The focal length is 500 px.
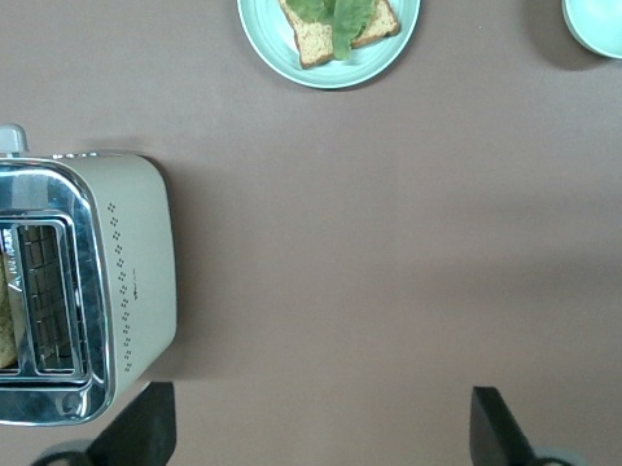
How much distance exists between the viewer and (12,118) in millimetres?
632

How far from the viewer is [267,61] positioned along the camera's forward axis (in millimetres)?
560

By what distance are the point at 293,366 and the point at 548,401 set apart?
0.328 metres

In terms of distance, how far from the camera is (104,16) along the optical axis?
59.5 centimetres

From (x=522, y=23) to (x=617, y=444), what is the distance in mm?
538

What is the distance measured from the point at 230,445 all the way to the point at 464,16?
0.611 m

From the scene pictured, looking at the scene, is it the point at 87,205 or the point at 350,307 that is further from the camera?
the point at 350,307

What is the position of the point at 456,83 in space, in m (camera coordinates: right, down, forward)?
(0.167, -0.171, 0.559)

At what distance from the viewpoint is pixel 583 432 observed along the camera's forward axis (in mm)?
618

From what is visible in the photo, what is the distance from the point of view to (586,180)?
56.0 centimetres

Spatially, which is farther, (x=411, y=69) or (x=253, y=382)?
(x=253, y=382)

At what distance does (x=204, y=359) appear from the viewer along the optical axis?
2.170 feet

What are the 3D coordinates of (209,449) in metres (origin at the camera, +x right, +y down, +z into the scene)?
(-0.134, 0.289, 0.686)

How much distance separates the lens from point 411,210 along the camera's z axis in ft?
1.943

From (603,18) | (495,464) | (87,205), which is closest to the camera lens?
(495,464)

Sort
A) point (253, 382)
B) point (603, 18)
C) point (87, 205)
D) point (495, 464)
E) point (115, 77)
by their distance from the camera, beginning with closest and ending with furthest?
1. point (495, 464)
2. point (87, 205)
3. point (603, 18)
4. point (115, 77)
5. point (253, 382)

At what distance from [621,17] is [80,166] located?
22.70 inches

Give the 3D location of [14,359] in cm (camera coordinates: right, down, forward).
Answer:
(-27.6, 11.8, 49.6)

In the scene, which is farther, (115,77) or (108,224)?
(115,77)

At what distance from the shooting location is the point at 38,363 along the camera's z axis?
49.1cm

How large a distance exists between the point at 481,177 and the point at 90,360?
452 mm

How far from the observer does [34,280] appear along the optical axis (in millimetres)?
480

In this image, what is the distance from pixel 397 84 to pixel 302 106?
0.368ft
